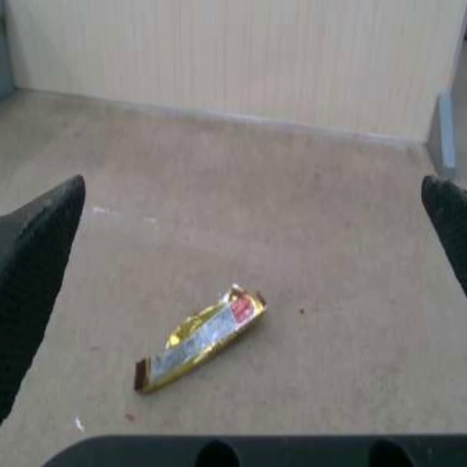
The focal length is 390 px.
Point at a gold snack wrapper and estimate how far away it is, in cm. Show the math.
Location: (204, 333)
Endpoints: (134, 384), (259, 293)
Apparent size = sqrt((259 - 134)**2 + (384 - 293)**2) = 155 px
Actual size ~ 19.6 cm
Depth = focal length * actual size / apparent size = 390 * 19.6 / 155 = 49.3 cm
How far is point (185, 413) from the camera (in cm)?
46.4
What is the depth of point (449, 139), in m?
0.894
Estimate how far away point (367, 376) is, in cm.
50.5
